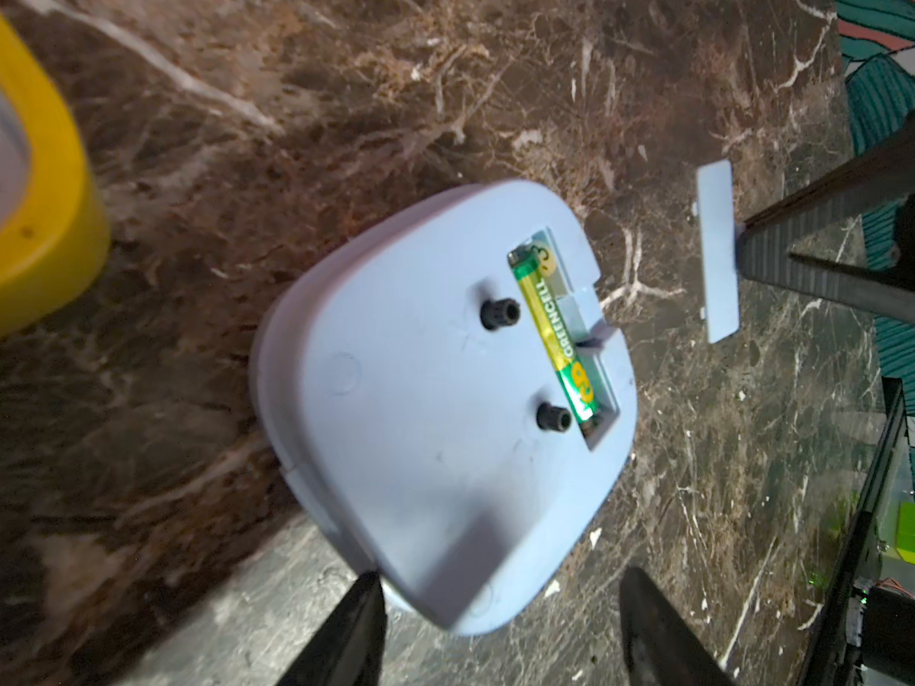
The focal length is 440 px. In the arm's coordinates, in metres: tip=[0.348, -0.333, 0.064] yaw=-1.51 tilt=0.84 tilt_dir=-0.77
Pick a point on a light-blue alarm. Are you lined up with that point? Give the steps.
Light-blue alarm: at (411, 436)
Going straight down, the gripper lands at: (482, 581)
Error right in the image ≈ -0.019 m
Error up in the image ≈ 0.033 m
Image right, in the arm's axes = (cos(yaw), sin(yaw)) = (cos(-1.51), sin(-1.51)) = (0.061, -0.998)
Image up, in the arm's axes = (-sin(yaw), cos(yaw)) = (0.998, 0.061)
Move = error right × image right + error up × image up = -0.019 × (0.061, -0.998) + 0.033 × (0.998, 0.061) = (0.032, 0.021) m
Target = tip + move = (0.348, -0.333) + (0.032, 0.021) = (0.380, -0.312) m
Distance to move = √(0.032² + 0.021²) = 0.038 m
Lined up (within 0.02 m)? 0.038 ≥ 0.02, so no
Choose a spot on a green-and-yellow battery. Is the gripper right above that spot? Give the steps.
Green-and-yellow battery: at (557, 336)
Going straight down, the gripper lands at: (482, 581)
Error right in the image ≈ 0.024 m
Error up in the image ≈ 0.054 m
Image right, in the arm's axes = (cos(yaw), sin(yaw)) = (cos(-1.51), sin(-1.51)) = (0.061, -0.998)
Image up, in the arm's axes = (-sin(yaw), cos(yaw)) = (0.998, 0.061)
Move = error right × image right + error up × image up = 0.024 × (0.061, -0.998) + 0.054 × (0.998, 0.061) = (0.055, -0.021) m
Target = tip + move = (0.348, -0.333) + (0.055, -0.021) = (0.403, -0.354) m
Distance to move = √(0.055² + (-0.021)²) = 0.059 m
Lined up (within 0.02 m)? 0.059 ≥ 0.02, so no
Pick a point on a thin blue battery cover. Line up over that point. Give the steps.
Thin blue battery cover: at (718, 252)
Going straight down, the gripper lands at: (482, 581)
Error right in the image ≈ 0.092 m
Error up in the image ≈ 0.083 m
Image right, in the arm's axes = (cos(yaw), sin(yaw)) = (cos(-1.51), sin(-1.51)) = (0.061, -0.998)
Image up, in the arm's axes = (-sin(yaw), cos(yaw)) = (0.998, 0.061)
Move = error right × image right + error up × image up = 0.092 × (0.061, -0.998) + 0.083 × (0.998, 0.061) = (0.088, -0.087) m
Target = tip + move = (0.348, -0.333) + (0.088, -0.087) = (0.436, -0.420) m
Distance to move = √(0.088² + (-0.087)²) = 0.124 m
Lined up before the move (within 0.02 m)? 0.124 ≥ 0.02, so no
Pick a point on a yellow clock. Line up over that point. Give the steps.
Yellow clock: at (18, 233)
Going straight down, the gripper lands at: (482, 581)
Error right in the image ≈ -0.074 m
Error up in the image ≈ 0.061 m
Image right, in the arm's axes = (cos(yaw), sin(yaw)) = (cos(-1.51), sin(-1.51)) = (0.061, -0.998)
Image up, in the arm's axes = (-sin(yaw), cos(yaw)) = (0.998, 0.061)
Move = error right × image right + error up × image up = -0.074 × (0.061, -0.998) + 0.061 × (0.998, 0.061) = (0.056, 0.078) m
Target = tip + move = (0.348, -0.333) + (0.056, 0.078) = (0.404, -0.255) m
Distance to move = √(0.056² + 0.078²) = 0.096 m
Lined up before the move (within 0.02 m)? 0.096 ≥ 0.02, so no
